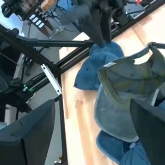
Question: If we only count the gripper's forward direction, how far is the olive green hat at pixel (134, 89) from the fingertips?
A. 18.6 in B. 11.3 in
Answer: B. 11.3 in

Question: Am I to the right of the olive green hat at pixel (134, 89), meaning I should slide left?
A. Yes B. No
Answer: B. No

